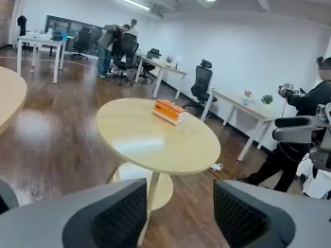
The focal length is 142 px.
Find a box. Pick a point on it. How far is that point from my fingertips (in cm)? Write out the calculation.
Where the fingertips would meet: pixel (190, 172), depth ≈ 11.0 cm
Box: pixel (167, 111), depth ≈ 70.3 cm
Ahead = object depth - fingertip depth = 70.3 - 11.0 = 59.3 cm
Right of the fingertips ≈ -7.1 cm
Down from the fingertips ≈ -3.2 cm
Straight-line distance = sqrt(ahead^2 + right^2 + down^2) = sqrt(59.3^2 + (-7.1)^2 + (-3.2)^2) = 59.8 cm
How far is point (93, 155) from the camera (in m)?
1.172
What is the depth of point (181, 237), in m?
0.763
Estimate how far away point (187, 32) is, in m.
4.139
